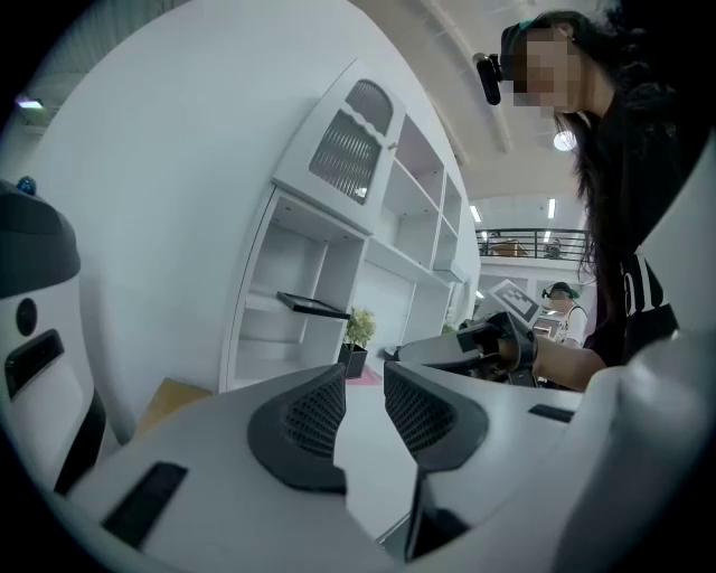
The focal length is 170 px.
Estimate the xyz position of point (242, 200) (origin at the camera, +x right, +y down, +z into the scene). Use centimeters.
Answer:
(-31.0, -22.1, 36.8)

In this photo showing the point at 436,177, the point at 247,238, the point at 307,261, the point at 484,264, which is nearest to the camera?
the point at 247,238

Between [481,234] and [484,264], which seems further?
[481,234]

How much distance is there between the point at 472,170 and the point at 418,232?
226.19 inches

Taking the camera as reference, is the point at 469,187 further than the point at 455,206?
Yes

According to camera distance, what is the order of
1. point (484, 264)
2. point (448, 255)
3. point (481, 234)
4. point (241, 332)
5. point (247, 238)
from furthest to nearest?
point (481, 234)
point (484, 264)
point (448, 255)
point (241, 332)
point (247, 238)

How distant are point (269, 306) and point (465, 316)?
2186 millimetres

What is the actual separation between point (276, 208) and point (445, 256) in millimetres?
946

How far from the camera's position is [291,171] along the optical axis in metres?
0.311

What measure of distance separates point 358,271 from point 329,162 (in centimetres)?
30.0

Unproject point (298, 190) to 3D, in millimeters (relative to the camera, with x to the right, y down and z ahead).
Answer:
(-134, -205, 330)

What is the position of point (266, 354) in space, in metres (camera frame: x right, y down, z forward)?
(-0.338, 0.255, 0.546)

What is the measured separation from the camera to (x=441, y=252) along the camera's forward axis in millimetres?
995

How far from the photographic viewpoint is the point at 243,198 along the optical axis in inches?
14.51

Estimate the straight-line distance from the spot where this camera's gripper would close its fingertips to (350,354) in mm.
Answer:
537

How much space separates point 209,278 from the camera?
0.348 metres

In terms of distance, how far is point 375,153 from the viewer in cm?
45.4

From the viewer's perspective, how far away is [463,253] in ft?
5.632

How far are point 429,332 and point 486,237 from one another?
4677 mm

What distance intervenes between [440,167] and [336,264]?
84.1 centimetres

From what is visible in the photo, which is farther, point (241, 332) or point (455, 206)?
point (455, 206)

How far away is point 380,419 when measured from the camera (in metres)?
0.401

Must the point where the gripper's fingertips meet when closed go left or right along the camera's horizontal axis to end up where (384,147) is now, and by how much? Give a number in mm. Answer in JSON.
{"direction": "right", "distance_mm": 74}

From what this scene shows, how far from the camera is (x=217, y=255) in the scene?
0.353m

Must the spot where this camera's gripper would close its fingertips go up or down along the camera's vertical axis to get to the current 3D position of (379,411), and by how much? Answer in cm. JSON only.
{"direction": "down", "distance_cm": 33.3}

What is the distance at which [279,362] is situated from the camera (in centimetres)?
55.5

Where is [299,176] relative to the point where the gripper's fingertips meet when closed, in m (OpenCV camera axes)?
(-0.140, -0.291, 0.213)
